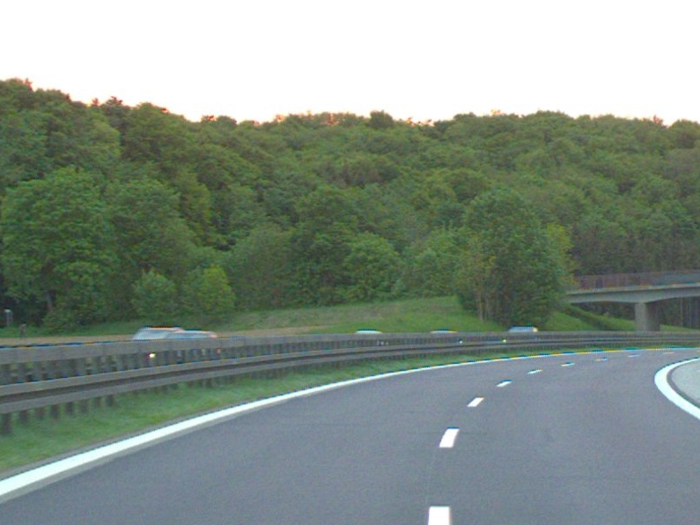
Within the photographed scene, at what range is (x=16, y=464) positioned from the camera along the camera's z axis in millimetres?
29085

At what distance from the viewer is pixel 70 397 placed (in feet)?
119

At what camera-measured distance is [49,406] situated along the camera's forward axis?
34323 millimetres

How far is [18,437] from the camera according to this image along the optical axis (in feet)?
113
